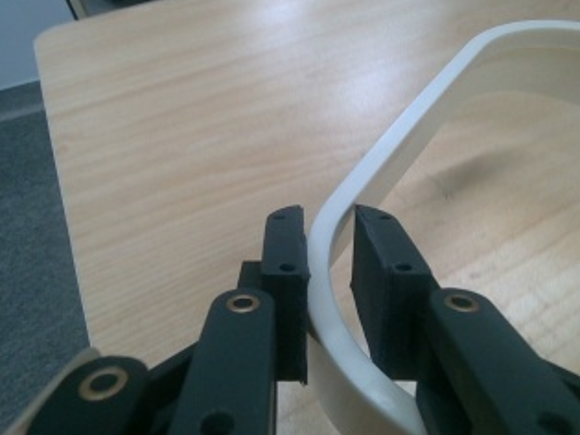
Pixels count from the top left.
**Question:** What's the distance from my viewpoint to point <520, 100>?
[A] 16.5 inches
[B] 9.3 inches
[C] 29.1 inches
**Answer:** B

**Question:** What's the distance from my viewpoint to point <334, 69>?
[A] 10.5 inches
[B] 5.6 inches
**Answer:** A

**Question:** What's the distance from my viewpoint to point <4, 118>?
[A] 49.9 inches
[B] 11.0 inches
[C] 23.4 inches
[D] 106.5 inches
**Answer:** A

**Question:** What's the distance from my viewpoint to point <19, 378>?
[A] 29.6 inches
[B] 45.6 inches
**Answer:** A

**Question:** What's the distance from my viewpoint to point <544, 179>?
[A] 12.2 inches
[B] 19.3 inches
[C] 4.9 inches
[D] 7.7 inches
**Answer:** D

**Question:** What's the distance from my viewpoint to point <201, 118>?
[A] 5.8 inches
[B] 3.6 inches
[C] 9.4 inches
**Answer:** C

